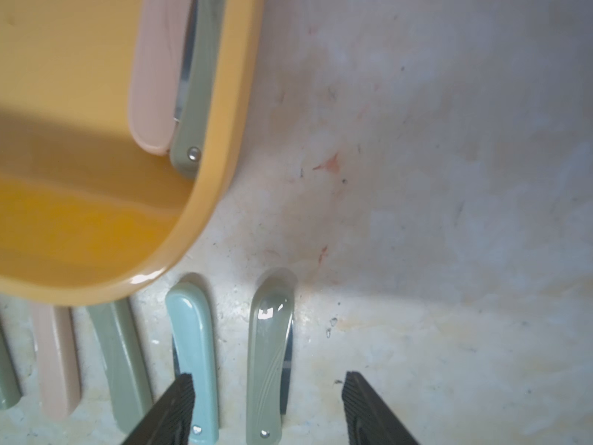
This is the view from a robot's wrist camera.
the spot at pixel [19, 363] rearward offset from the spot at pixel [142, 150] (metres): 0.024
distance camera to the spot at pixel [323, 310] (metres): 0.133
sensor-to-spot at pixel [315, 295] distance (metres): 0.131
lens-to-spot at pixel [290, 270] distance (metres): 0.129
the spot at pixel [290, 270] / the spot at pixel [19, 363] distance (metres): 0.179
